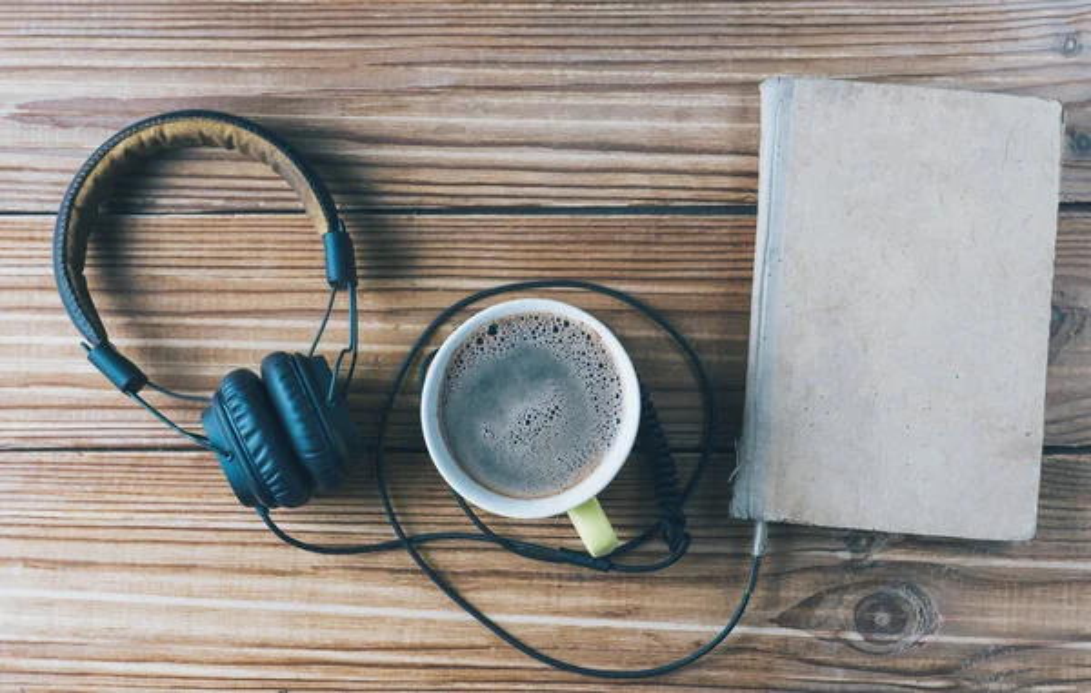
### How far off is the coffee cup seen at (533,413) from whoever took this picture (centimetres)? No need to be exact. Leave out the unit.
63

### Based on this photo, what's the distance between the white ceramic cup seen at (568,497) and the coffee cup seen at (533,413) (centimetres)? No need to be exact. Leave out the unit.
4

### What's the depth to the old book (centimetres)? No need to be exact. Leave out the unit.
64

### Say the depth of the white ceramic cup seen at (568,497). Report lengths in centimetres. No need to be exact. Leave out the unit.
61

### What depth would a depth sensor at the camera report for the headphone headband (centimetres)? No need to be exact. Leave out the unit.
65

